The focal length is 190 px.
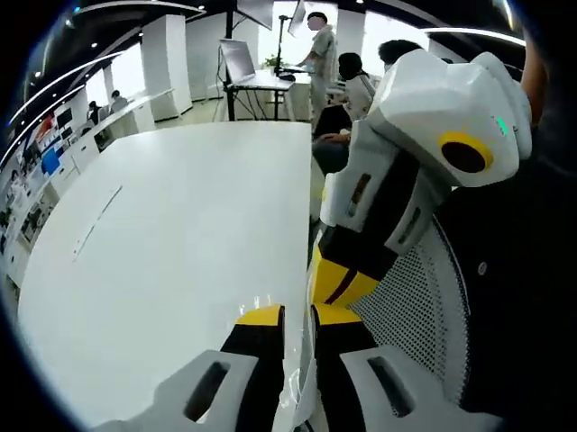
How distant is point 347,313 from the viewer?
93 mm

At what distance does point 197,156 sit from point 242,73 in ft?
1.798

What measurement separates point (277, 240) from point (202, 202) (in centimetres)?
19.1

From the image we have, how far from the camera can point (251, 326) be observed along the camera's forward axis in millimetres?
80

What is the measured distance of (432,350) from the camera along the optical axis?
0.112 metres

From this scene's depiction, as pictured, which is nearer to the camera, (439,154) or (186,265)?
(439,154)

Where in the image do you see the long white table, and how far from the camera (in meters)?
(172, 233), 0.321 meters

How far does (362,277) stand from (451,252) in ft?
0.353

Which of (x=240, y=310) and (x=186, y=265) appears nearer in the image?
(x=240, y=310)

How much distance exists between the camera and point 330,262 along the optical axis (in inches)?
4.50

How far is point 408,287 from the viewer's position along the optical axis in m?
0.174

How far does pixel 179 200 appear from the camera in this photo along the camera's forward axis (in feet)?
1.257

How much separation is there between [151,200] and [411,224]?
20.36 inches

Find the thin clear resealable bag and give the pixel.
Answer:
(289,388)

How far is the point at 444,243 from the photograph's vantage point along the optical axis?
14.4 centimetres

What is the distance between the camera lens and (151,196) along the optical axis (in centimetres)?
38.9

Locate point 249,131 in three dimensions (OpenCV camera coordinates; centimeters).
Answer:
(-16.2, -30.9, 63.1)

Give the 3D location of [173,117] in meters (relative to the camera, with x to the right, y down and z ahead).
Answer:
(-2.584, -2.139, 3.087)

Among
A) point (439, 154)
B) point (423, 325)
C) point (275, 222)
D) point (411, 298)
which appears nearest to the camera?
point (439, 154)
